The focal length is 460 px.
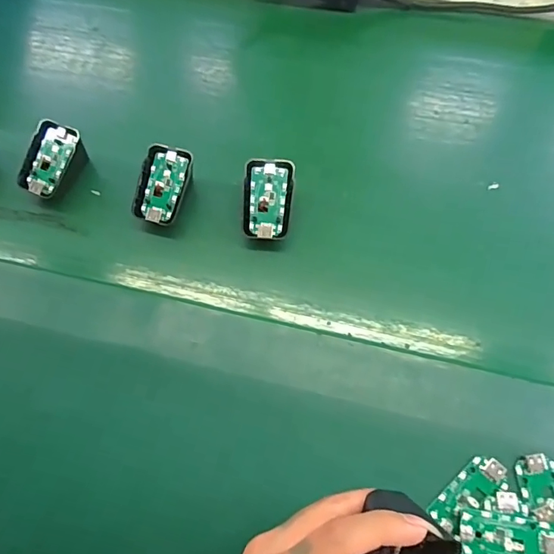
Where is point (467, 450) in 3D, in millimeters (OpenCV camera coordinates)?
(141, 132, 345)

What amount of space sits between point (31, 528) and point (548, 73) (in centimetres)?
65.0

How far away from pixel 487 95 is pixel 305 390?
1.183 feet

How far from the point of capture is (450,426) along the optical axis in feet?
1.153

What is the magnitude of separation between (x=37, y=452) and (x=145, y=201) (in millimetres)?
230

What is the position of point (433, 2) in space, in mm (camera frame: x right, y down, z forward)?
(170, -302, 537)

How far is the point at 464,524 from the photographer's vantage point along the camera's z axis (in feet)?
1.055

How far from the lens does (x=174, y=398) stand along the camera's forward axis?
36.6 cm

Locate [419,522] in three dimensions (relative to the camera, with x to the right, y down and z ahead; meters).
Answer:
(0.069, 0.122, 0.224)

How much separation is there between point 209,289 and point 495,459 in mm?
259

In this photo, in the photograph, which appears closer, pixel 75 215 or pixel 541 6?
pixel 75 215

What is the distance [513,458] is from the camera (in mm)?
344

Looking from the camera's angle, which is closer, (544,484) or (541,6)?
(544,484)

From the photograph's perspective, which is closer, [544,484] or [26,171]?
[544,484]

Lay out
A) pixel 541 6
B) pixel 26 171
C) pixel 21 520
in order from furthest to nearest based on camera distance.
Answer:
pixel 541 6 → pixel 26 171 → pixel 21 520

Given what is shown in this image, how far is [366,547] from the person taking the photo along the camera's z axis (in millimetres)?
212

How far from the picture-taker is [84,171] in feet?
1.450

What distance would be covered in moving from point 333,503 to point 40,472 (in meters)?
0.234

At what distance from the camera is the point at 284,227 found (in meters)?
0.405

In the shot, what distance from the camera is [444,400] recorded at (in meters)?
0.359

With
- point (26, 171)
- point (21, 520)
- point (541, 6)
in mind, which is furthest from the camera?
point (541, 6)

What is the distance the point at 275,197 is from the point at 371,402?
191 mm

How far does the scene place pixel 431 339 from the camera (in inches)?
15.28
